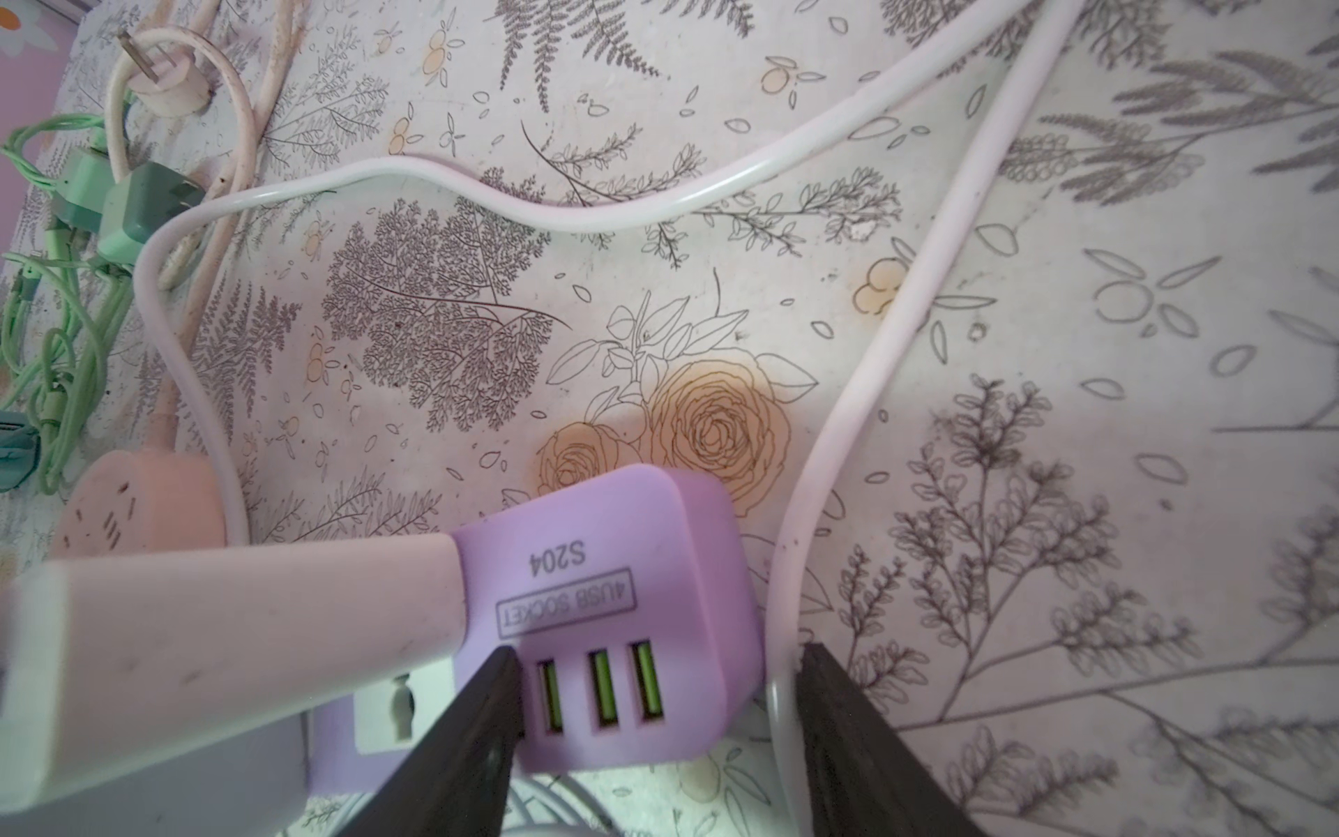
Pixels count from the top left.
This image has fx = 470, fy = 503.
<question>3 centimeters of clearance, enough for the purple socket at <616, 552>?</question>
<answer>no</answer>
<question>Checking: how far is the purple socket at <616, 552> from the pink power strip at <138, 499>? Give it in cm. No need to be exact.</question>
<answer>roughly 22 centimeters</answer>
